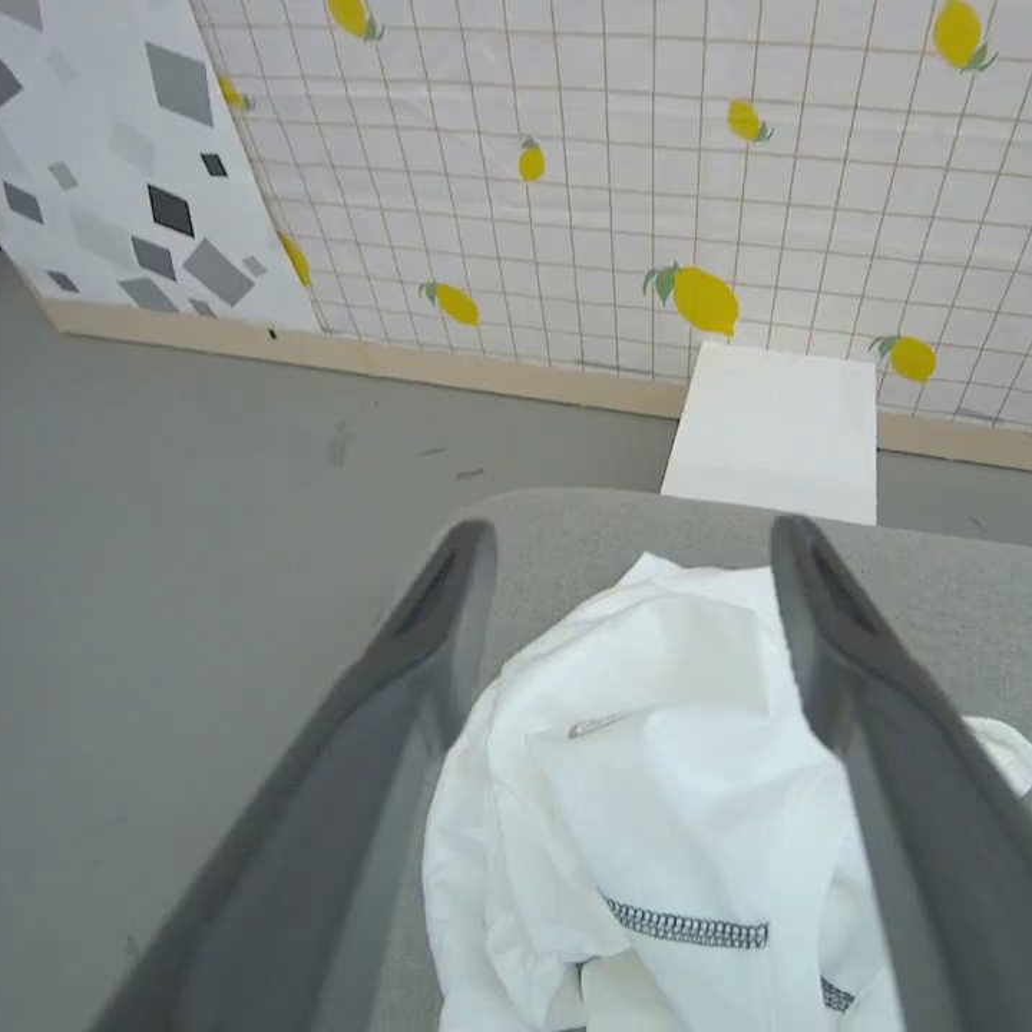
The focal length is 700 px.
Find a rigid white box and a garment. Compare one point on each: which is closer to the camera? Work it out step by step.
Rigid white box: pixel (773, 432), depth ≈ 78.8 cm
Garment: pixel (651, 774), depth ≈ 24.0 cm
Depths: 24.0 < 78.8
Answer: garment
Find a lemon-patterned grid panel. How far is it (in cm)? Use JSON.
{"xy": [839, 217], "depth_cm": 74.6}
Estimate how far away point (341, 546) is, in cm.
88.9
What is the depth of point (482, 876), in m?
0.27
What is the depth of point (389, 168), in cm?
83.2
